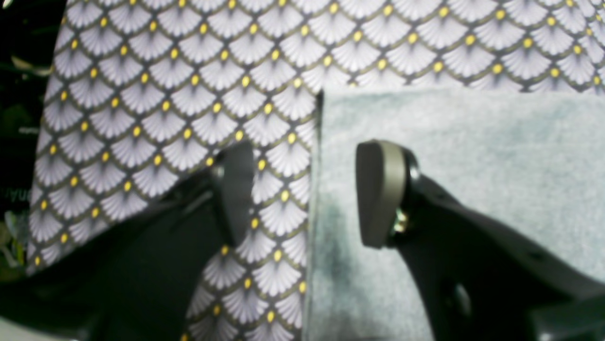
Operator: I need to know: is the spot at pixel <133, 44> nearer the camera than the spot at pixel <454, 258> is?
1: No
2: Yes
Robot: 1: No
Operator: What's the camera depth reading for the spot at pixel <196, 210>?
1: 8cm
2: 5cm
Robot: 1: 8cm
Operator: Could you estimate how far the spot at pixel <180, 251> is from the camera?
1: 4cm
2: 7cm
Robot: 2: 7cm
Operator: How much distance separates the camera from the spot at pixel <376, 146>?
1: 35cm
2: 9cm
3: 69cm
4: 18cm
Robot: 2: 9cm
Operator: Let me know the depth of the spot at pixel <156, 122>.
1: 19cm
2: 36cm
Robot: 1: 19cm
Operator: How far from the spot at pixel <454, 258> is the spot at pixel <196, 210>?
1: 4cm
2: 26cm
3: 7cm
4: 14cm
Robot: 3: 7cm
